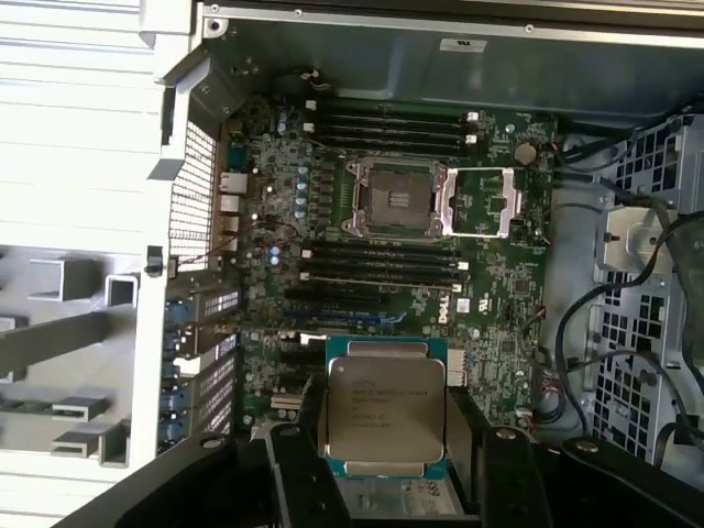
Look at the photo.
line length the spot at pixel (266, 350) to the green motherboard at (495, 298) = 223 mm
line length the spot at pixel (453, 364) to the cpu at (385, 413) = 266 mm
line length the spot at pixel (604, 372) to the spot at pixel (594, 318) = 53 mm
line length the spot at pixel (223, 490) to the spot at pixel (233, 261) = 318 mm
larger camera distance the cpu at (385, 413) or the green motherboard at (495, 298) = the green motherboard
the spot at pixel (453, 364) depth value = 409 mm
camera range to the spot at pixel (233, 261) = 401 mm
